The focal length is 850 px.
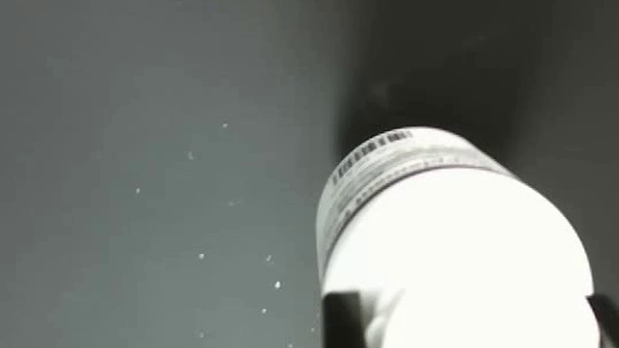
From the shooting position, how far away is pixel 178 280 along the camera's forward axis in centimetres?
28.9

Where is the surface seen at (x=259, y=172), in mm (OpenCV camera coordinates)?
(-16, 0, 276)

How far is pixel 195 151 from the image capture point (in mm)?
275

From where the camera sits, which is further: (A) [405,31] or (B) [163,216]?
(B) [163,216]

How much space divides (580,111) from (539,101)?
1.3 centimetres

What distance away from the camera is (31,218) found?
0.931 ft

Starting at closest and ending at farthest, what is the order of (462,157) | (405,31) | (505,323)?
(505,323) < (462,157) < (405,31)

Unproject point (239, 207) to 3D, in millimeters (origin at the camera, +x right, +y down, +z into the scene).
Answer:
(-23, 11, 280)

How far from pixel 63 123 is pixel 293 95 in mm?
74

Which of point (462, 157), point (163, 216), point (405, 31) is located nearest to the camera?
point (462, 157)

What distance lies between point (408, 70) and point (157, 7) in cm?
7.8

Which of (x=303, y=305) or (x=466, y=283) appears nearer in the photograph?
(x=466, y=283)

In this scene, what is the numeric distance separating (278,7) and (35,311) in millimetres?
134

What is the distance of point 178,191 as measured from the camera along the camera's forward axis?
0.916 feet

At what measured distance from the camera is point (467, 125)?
0.27 metres

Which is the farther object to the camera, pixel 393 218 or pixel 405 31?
pixel 405 31

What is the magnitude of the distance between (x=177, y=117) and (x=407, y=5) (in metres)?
0.08

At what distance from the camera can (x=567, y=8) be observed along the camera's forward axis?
0.26m

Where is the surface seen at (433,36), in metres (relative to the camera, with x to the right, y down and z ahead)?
(0.038, -0.041, 0.261)

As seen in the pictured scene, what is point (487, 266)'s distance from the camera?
0.536 ft

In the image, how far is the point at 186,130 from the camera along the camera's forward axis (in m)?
0.27

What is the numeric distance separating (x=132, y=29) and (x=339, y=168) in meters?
0.08

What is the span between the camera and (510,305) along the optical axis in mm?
160
